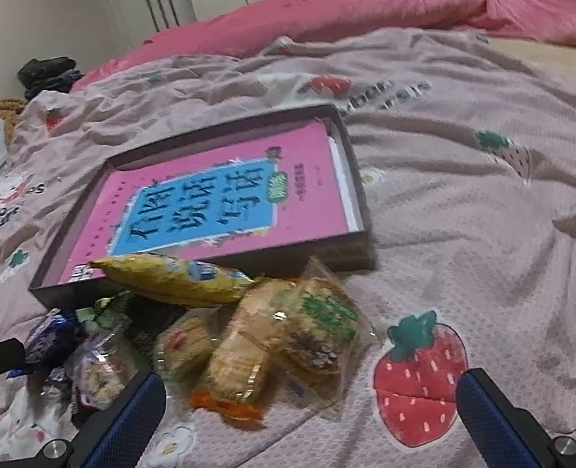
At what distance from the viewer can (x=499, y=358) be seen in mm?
143

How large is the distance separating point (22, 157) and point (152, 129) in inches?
16.10

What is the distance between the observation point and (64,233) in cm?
32.6

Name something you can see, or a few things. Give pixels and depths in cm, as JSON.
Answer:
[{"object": "yellow packet", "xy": [174, 278], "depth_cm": 20.7}, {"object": "rumpled pink quilt", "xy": [431, 7], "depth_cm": 70.9}, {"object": "shallow dark tray", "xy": [214, 139], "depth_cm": 41.4}]

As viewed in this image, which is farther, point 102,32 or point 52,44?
point 102,32

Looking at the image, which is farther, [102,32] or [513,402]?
[102,32]

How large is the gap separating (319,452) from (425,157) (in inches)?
10.72

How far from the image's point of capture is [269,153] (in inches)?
14.99

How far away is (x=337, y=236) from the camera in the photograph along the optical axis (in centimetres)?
22.1

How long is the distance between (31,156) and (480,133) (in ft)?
2.703

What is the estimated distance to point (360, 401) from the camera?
164mm

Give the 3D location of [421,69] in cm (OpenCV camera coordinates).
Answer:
(19.4, -25.3, 46.2)

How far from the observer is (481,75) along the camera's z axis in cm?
40.5

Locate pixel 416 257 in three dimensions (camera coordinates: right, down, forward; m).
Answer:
(0.087, 0.015, 0.228)

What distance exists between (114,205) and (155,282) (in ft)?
0.738

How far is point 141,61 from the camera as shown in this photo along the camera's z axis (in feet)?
2.532

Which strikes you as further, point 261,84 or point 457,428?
point 261,84

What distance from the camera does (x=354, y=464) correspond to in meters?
0.140
